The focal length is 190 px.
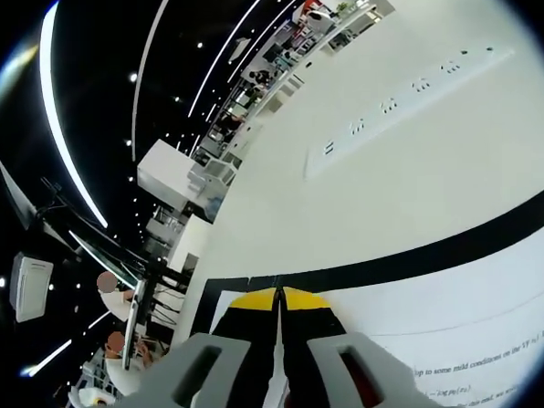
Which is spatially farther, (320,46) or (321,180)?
(320,46)

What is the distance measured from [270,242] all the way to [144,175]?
15.394 feet

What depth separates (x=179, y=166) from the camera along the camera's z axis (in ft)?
13.485

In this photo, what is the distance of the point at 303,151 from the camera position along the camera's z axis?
0.889 feet

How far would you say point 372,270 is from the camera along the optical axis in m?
0.092

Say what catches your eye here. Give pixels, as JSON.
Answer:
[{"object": "printed page", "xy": [452, 347]}]

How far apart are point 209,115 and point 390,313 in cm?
579.6

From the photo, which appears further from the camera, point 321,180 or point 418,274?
point 321,180

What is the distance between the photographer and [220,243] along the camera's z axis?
39.8 centimetres

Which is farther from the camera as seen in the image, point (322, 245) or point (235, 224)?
point (235, 224)

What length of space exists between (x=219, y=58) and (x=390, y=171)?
5.691 m

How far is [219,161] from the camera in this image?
2.948 metres

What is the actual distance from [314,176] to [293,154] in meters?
0.109

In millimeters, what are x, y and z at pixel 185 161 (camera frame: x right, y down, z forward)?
(-2080, -1035, 4236)

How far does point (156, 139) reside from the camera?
399.8 cm

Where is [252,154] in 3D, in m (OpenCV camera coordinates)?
(-0.069, -0.172, 0.654)

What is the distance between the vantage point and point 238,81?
4.666 m

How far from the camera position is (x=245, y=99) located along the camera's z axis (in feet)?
15.628
